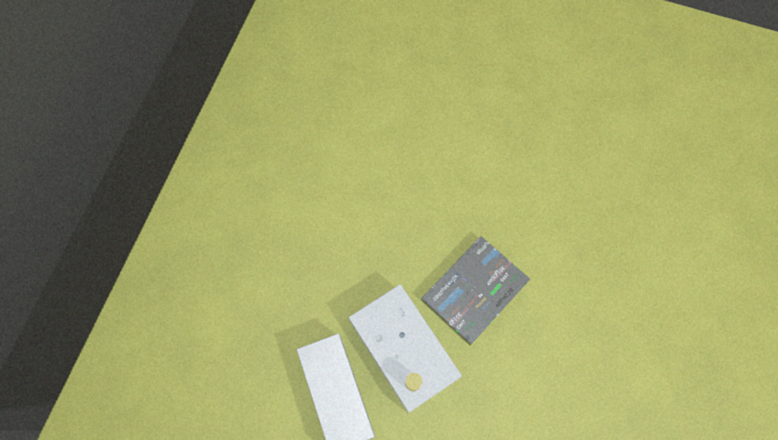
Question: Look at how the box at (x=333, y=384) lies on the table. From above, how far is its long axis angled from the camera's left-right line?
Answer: 70 degrees

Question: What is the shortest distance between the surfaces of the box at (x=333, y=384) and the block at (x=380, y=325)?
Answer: 0.019m

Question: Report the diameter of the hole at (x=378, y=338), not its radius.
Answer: 0.008m

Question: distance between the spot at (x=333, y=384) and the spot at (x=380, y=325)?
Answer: 0.082m

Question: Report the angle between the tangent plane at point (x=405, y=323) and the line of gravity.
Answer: 90 degrees

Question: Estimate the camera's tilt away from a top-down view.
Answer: 19 degrees

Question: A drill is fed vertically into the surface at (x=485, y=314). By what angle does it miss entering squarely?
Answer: 0 degrees

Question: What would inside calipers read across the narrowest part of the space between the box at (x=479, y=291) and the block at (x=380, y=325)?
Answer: 0.015m

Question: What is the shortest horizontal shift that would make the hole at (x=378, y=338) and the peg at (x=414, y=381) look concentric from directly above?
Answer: 0.062m

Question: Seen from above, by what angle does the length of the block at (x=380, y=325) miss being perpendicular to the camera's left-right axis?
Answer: 32 degrees

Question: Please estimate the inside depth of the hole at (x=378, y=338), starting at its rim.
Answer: 0.004m

